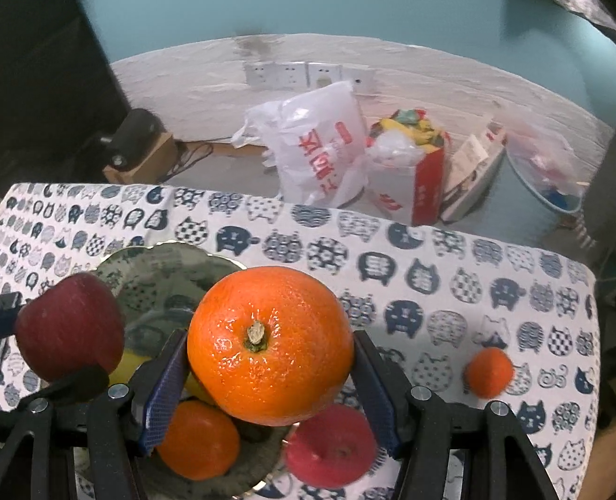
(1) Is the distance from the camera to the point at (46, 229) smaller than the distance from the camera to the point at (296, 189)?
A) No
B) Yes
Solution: B
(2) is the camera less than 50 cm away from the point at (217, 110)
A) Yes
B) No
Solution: B
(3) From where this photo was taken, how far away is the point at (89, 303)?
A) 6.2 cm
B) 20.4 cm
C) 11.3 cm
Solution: C
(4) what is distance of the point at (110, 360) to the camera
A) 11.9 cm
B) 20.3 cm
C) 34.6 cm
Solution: A
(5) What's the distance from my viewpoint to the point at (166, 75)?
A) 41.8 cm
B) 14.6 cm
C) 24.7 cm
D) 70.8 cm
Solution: D
